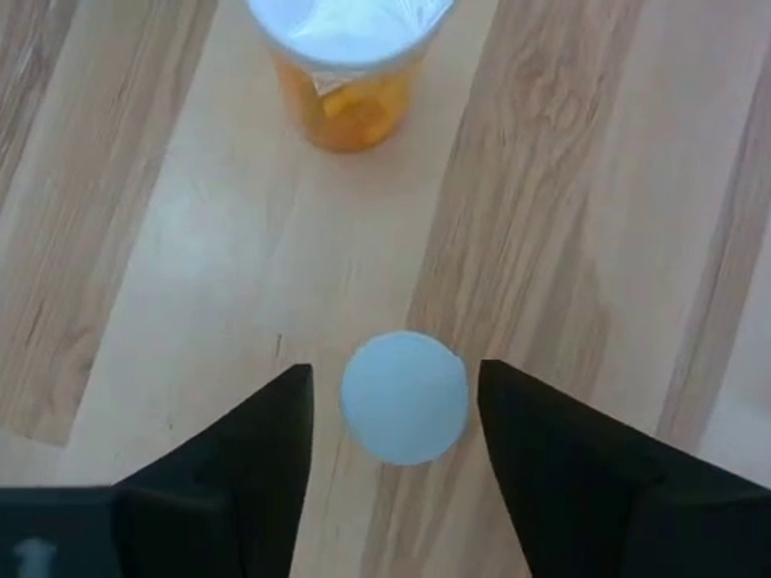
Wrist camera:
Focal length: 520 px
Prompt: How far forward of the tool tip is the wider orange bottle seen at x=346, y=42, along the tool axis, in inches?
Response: 0.6 in

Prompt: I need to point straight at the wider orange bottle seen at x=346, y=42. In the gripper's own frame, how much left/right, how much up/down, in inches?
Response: 0.4 in left; 2.6 in up

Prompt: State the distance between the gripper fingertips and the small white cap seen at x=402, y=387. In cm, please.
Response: 1.0 cm

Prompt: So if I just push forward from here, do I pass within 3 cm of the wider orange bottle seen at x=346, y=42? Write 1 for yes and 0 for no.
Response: 0

